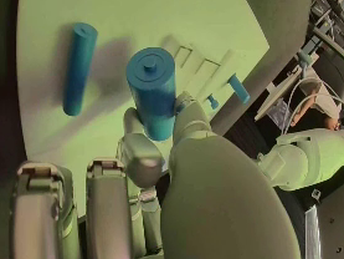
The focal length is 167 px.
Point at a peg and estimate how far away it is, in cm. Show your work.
Location: (77, 66)
Opposite edges: (70, 115), (86, 23)
Span in the image = sqrt((86 - 70)^2 + (115 - 23)^2) = 93 px
Real span: about 4.9 cm
Depth = focal length * real span / span in the image = 167 * 4.9 / 93 = 8.8 cm
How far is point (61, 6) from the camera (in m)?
0.062
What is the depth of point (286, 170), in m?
0.321
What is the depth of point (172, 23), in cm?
11.8
